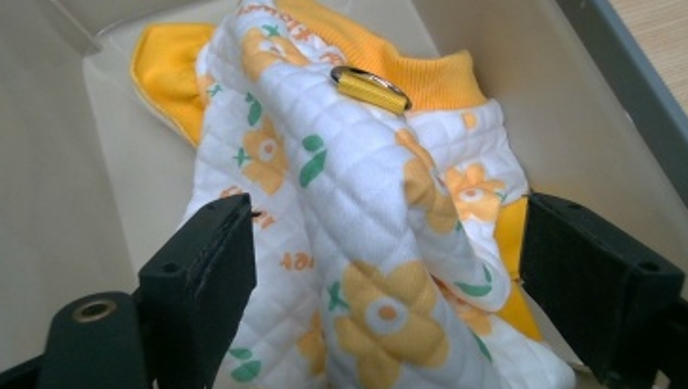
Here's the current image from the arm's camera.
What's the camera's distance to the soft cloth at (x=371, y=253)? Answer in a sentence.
The soft cloth at (x=371, y=253) appears at a camera distance of 9.3 cm.
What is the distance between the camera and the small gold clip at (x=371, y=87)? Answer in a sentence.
Seen from the camera, the small gold clip at (x=371, y=87) lies at a depth of 11.6 cm.
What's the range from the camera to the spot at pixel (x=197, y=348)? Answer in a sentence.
The z-distance from the camera to the spot at pixel (x=197, y=348) is 6.8 cm.
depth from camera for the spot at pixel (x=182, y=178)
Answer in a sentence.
The spot at pixel (x=182, y=178) sits 19.3 cm from the camera.
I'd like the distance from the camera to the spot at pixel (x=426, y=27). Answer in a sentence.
The distance between the camera and the spot at pixel (x=426, y=27) comes out to 21.6 cm.
